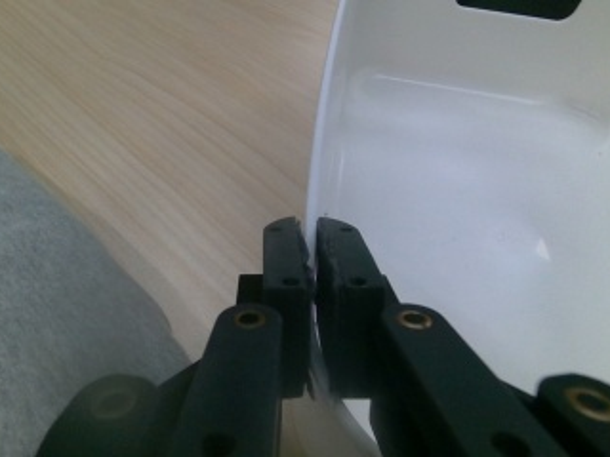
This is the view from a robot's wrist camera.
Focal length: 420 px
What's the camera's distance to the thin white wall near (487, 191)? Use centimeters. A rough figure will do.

About 24 cm from the camera.

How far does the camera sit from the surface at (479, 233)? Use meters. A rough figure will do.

0.23 m from the camera.

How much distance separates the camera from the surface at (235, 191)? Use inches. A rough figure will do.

That's 9 in.

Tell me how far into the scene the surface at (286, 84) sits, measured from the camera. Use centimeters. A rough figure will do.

Looks like 29 cm.

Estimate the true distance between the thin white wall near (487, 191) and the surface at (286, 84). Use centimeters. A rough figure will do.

15 cm or so.

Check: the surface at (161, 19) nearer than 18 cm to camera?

No.

